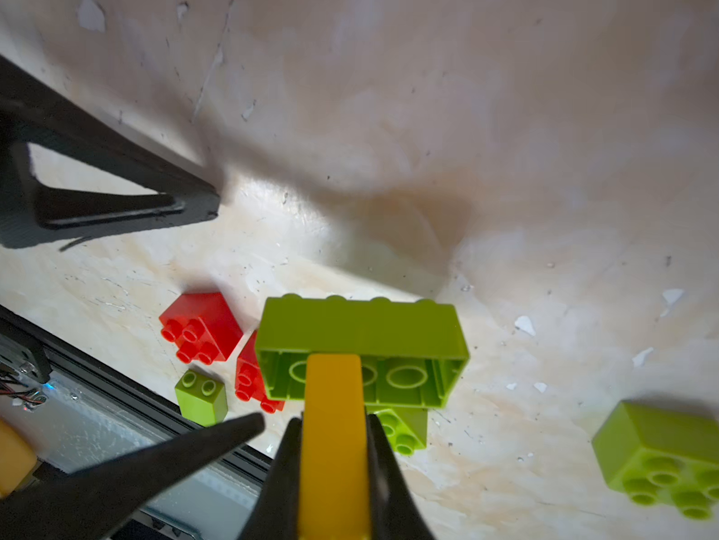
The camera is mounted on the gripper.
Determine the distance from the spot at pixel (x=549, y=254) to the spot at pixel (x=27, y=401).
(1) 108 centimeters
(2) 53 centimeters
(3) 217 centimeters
2
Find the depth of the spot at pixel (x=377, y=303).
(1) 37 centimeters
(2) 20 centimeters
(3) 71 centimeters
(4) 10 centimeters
4
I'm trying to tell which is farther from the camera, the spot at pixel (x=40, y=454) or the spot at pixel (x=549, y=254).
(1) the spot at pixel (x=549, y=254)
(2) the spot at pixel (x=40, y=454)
2
